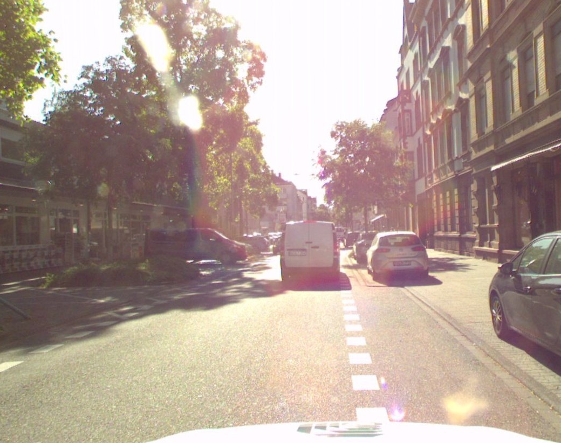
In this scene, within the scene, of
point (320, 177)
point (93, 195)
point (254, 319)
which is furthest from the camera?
point (320, 177)

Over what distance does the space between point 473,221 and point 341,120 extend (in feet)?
36.0

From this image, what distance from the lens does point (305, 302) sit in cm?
1112

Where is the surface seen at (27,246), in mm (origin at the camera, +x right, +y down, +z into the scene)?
(-11642, 1154, 25894)

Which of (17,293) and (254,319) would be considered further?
(17,293)

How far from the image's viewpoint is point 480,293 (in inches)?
438

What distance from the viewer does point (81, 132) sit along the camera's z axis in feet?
58.8

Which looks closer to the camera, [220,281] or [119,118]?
[220,281]

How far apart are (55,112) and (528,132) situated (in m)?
15.5

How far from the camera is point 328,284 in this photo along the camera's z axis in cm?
1491

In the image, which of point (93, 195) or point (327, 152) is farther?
point (327, 152)

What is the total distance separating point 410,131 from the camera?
40923 mm

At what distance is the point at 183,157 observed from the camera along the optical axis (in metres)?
29.2

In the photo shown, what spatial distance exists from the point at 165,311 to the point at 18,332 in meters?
2.60

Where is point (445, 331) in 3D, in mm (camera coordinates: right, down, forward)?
(2479, 1609, 7552)

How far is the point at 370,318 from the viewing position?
891 cm

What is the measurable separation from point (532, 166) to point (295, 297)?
10266mm

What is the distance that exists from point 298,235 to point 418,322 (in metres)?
7.75

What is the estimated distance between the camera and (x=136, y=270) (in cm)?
1799

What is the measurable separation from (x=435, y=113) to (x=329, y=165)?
7.78m

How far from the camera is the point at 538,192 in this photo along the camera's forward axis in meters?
16.0

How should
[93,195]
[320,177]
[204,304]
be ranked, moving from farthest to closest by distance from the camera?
[320,177] > [93,195] > [204,304]

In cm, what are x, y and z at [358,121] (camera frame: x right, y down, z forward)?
(479, -585, 3078)
